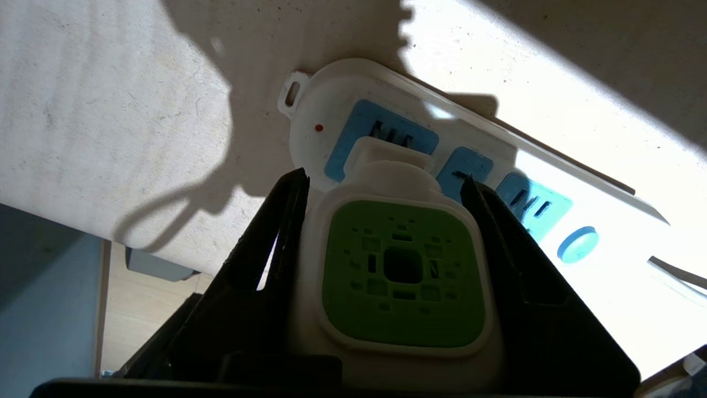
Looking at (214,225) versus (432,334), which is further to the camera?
(214,225)

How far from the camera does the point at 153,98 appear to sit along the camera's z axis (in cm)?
16.1

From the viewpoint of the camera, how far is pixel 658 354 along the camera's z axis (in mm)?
258

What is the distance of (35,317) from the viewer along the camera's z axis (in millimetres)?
920

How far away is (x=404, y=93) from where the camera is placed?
0.143 m

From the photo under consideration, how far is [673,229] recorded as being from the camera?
0.659 ft

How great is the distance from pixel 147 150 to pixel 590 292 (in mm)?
268

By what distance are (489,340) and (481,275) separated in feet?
0.048

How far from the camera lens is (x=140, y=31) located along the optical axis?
14.5 centimetres

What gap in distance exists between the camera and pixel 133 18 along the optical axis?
5.66 inches

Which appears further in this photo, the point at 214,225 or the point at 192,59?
the point at 214,225

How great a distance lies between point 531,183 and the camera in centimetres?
16.0

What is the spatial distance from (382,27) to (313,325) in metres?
0.122

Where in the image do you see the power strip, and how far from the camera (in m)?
(332,100), 0.143 m

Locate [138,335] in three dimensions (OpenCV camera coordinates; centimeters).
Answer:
(-87.0, 55.7, 144.2)

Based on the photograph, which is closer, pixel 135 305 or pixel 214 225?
pixel 214 225

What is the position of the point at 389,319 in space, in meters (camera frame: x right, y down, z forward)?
(0.007, 0.025, 0.073)

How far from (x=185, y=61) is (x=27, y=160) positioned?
102 mm
